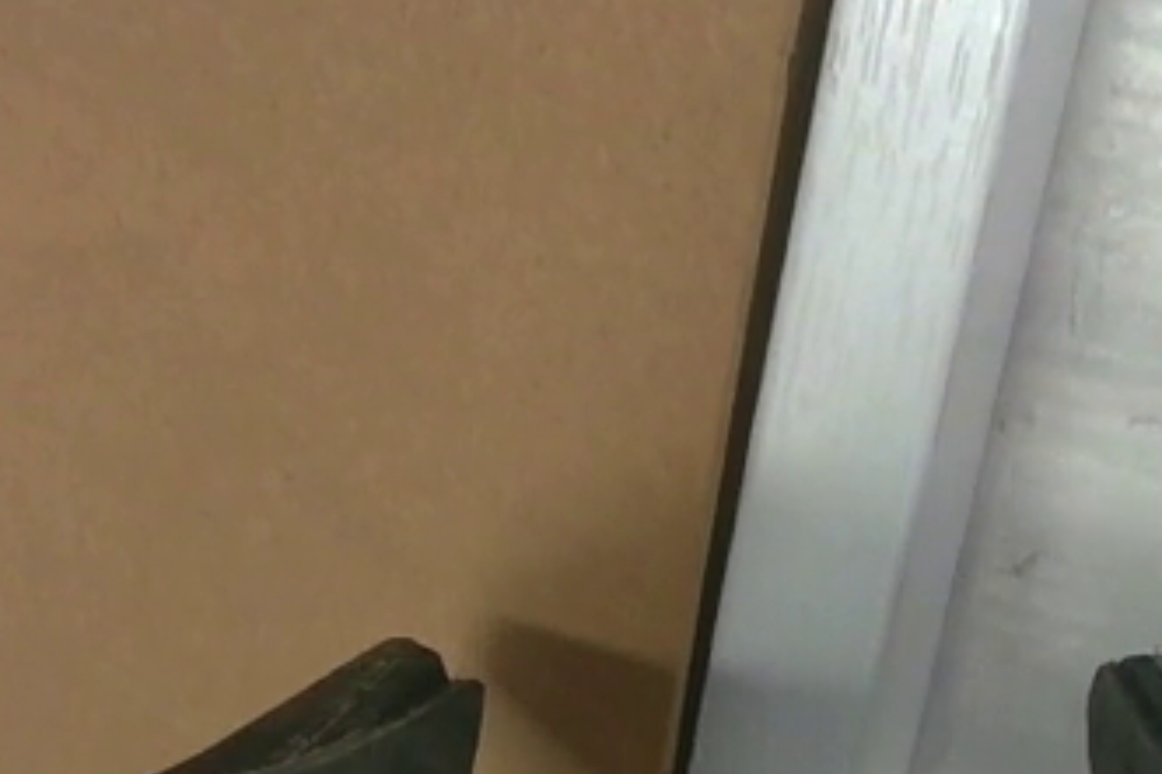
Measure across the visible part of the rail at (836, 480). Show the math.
True span ≈ 2.4 cm
Edge pixels: (746, 459), (967, 511)
Apparent span = √((967 − 746)² + (511 − 459)²) = 227 px
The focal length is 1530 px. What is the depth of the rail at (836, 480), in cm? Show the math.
Distance = focal length × true span / apparent span = 1530 × 2.4 / 227 = 16.2 cm
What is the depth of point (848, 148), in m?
0.146
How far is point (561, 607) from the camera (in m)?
0.170
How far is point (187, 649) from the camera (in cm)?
18.8
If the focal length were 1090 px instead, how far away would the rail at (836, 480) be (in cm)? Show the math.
Distance = focal length × true span / apparent span = 1090 × 2.4 / 227 = 11.5 cm
